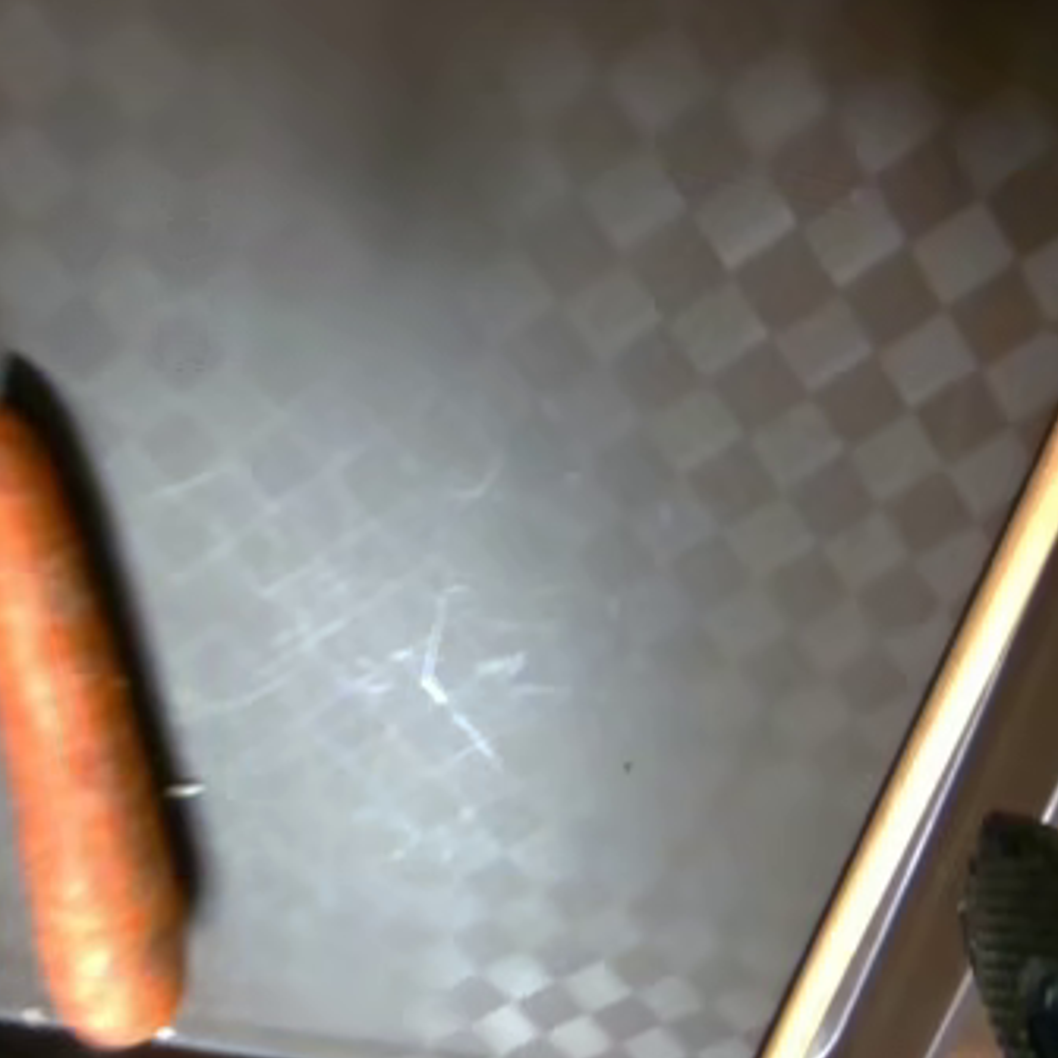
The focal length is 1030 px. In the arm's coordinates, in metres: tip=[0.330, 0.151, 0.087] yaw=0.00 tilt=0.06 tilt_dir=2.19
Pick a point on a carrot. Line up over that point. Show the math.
Carrot: pixel (80, 773)
Where the gripper would land: (467, 524)
Gap right in the picture: about -0.070 m
Gap up in the picture: about -0.043 m
Picture right, in the arm's axes = (cos(yaw), sin(yaw)) = (cos(0.00), sin(0.00)) = (1.000, 0.000)
Picture up, in the arm's axes = (-sin(yaw), cos(yaw)) = (0.000, 1.000)
Move = gap right * picture right + gap up * picture up = -0.070 * (1.000, 0.000) + (-0.043) * (0.000, 1.000) = (-0.070, -0.043) m
Goal = tip + move = (0.330, 0.151) + (-0.070, -0.043) = (0.260, 0.108) m
Distance to move = sqrt((-0.070)^2 + (-0.043)^2) = 0.082 m
Lined up before moving (within 0.02 m)? 0.082 >= 0.02, so no
